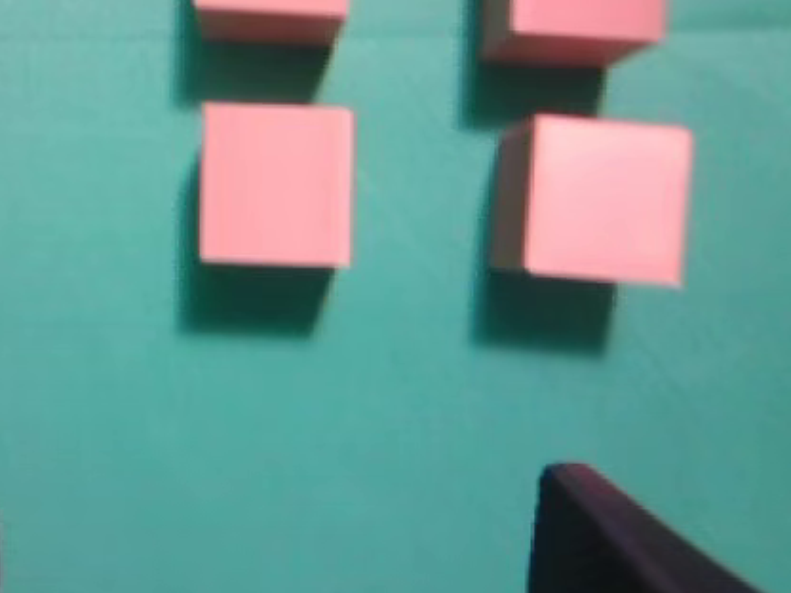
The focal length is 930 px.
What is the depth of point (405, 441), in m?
0.211
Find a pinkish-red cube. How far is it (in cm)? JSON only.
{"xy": [590, 206], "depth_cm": 18.1}
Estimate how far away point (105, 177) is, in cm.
21.1
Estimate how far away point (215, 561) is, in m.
0.211
